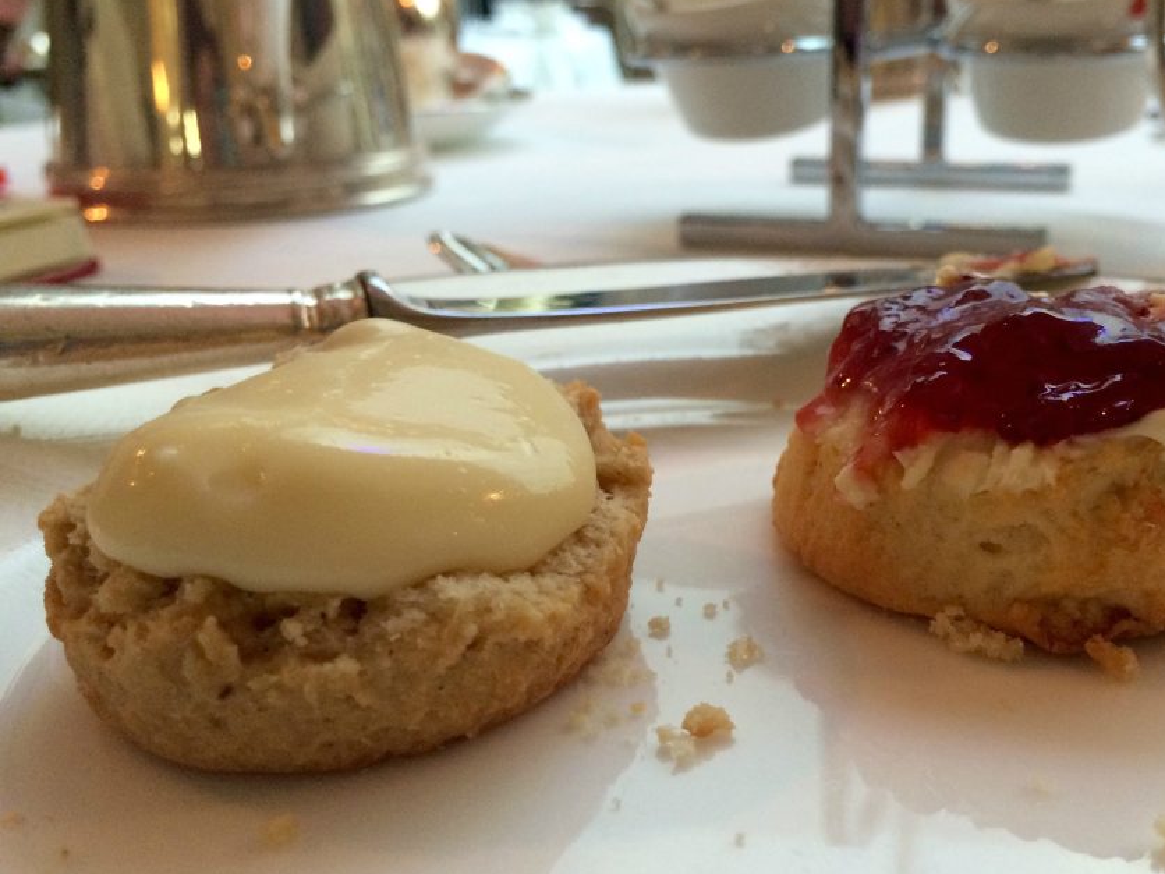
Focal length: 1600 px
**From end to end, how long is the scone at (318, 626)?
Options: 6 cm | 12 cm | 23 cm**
6 cm

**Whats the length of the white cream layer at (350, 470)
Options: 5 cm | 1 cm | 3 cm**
5 cm

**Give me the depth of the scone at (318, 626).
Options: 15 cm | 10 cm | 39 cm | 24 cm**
15 cm

